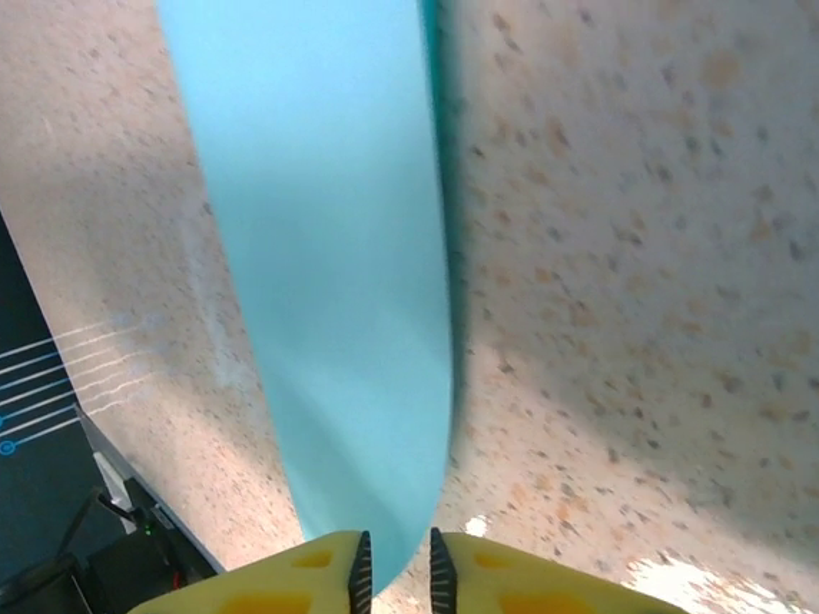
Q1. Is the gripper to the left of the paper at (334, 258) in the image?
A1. Nope.

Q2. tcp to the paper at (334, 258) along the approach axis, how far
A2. Around 7.2 centimetres.

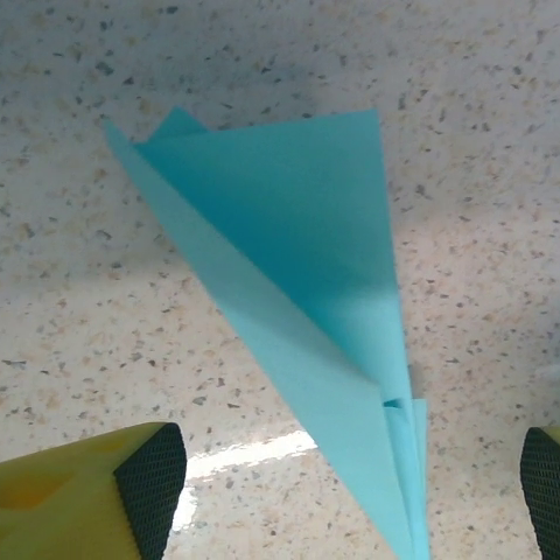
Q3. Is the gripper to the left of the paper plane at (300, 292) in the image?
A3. Nope.

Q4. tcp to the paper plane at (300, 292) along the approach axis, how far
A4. Around 7.5 centimetres.

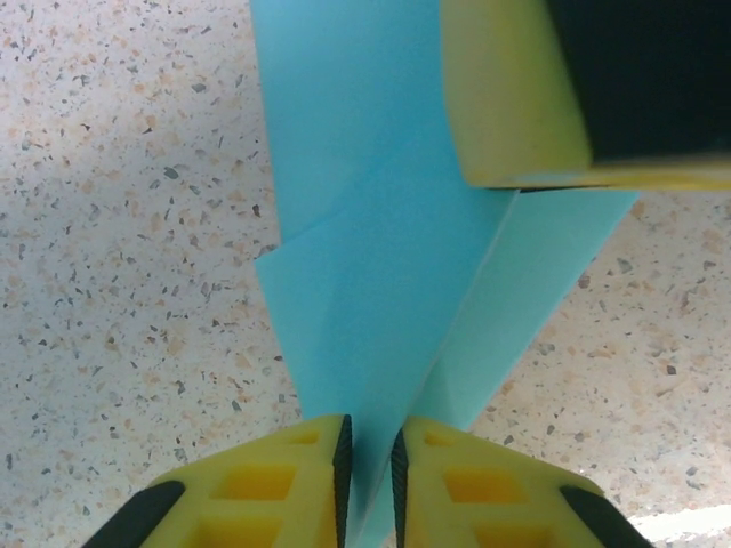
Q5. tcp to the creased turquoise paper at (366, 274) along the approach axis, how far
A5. Around 2.8 centimetres.

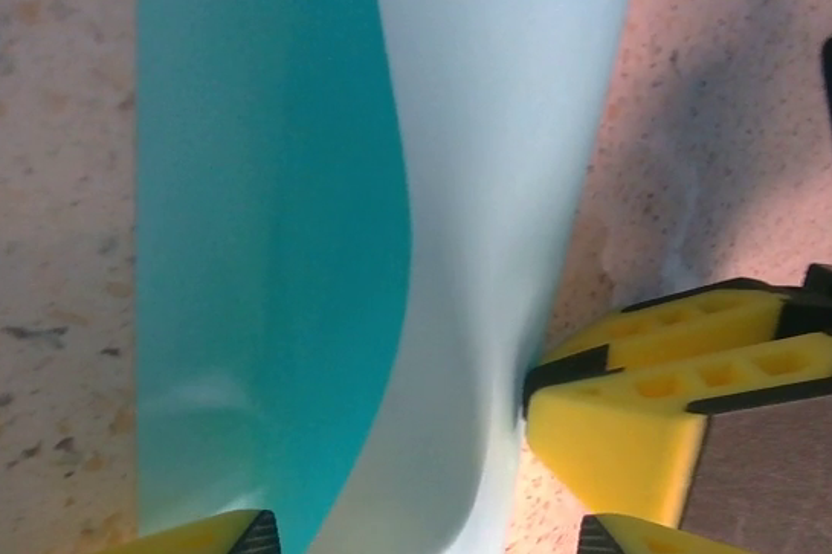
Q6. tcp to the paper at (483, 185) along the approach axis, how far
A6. Around 5.0 centimetres.

